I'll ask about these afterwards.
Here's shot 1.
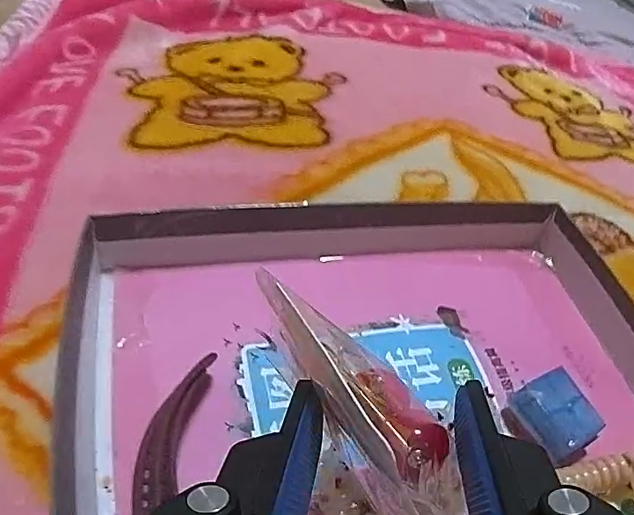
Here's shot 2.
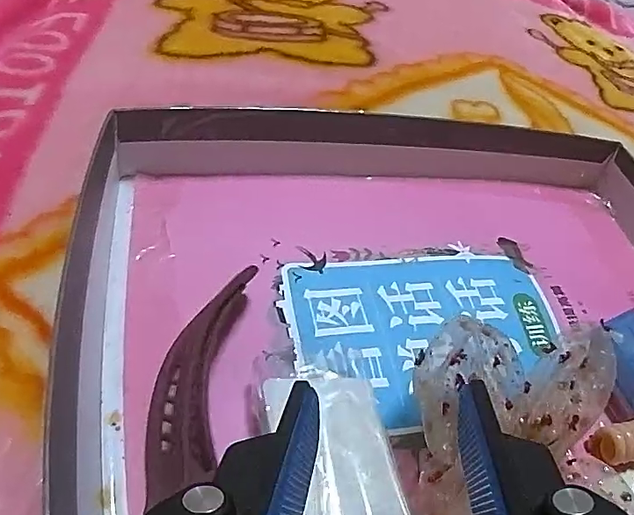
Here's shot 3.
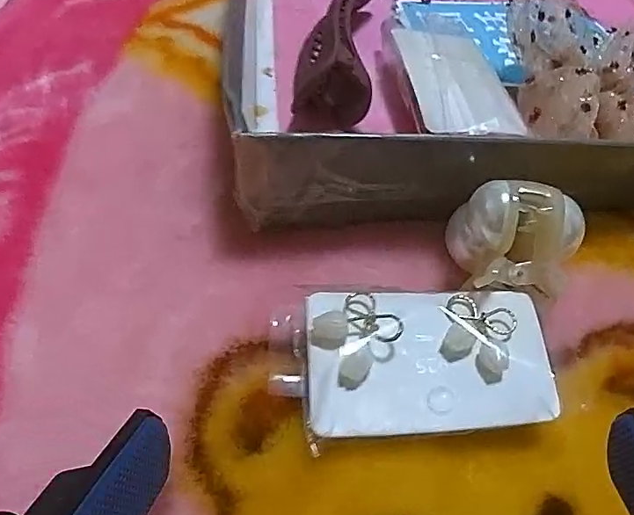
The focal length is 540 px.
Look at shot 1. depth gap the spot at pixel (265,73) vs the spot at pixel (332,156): 3 inches
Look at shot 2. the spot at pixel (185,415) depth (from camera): 6 inches
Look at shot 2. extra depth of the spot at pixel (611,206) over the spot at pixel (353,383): 5 inches
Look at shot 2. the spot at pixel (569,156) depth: 12 inches
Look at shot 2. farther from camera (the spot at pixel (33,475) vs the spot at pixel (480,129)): the spot at pixel (480,129)
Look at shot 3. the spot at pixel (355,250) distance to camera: 7 inches
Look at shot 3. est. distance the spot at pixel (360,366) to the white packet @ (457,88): 5 inches
